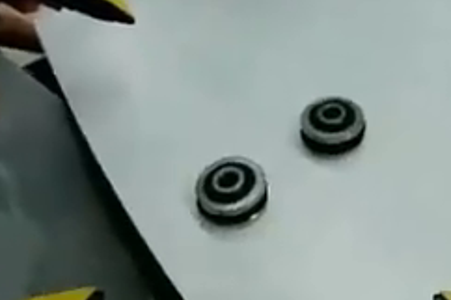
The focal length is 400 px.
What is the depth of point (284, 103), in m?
0.303
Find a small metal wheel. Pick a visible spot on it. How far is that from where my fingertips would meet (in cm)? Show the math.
Where the fingertips would meet: at (279, 280), depth ≈ 12.5 cm
Small metal wheel: at (232, 187), depth ≈ 22.9 cm
Forward = object depth - fingertip depth = 22.9 - 12.5 = 10.4 cm
Right of the fingertips ≈ -2.5 cm
Down from the fingertips ≈ -1.0 cm
Total distance = √(forward² + right² + down²) = √(10.4² + (-2.5)² + (-1.0)²) = 10.7 cm
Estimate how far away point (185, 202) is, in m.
0.242
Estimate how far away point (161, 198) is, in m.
0.247
